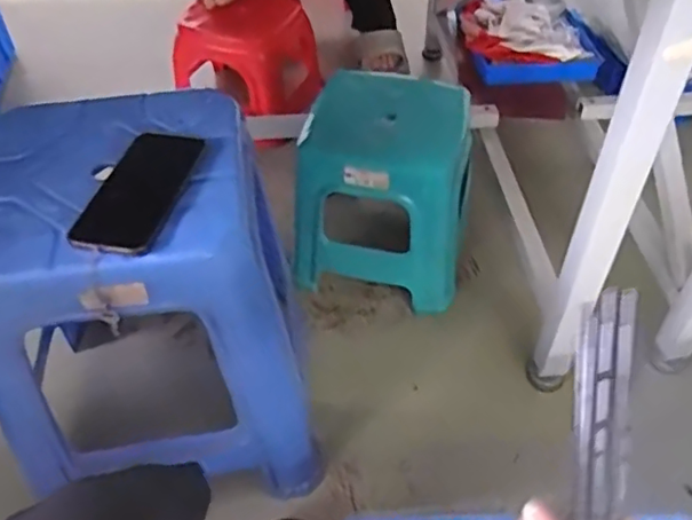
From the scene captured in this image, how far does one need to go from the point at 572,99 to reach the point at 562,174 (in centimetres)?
16.1

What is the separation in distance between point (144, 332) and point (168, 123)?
45.0cm

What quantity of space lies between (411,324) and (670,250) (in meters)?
0.42

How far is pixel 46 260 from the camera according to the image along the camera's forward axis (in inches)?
24.15

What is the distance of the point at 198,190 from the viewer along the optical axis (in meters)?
0.67

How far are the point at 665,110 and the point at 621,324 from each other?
15.58 inches

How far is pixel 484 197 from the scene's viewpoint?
122.8 centimetres

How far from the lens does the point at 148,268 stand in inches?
24.03

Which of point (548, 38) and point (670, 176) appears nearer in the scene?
point (670, 176)

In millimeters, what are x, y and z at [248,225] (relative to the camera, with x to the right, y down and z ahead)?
(-93, -33, 642)

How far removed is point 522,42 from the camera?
48.92 inches

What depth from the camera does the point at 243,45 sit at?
133.9cm

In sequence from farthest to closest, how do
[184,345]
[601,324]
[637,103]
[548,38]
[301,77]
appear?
[301,77] → [548,38] → [184,345] → [637,103] → [601,324]

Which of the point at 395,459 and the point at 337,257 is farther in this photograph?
the point at 337,257

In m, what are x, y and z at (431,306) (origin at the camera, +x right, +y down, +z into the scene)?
(0.140, 0.075, 1.075)

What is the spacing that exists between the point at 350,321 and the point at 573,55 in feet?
2.15

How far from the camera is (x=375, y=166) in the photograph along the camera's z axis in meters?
0.93

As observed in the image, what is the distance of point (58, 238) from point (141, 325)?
481 mm

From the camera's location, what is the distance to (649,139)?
65.3 cm

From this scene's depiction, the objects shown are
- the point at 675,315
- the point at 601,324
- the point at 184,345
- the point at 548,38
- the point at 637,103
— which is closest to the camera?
the point at 601,324

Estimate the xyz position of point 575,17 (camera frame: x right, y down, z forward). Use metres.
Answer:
(0.490, -0.516, 1.398)

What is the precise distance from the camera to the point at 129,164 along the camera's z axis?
26.54 inches

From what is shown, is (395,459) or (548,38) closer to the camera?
(395,459)
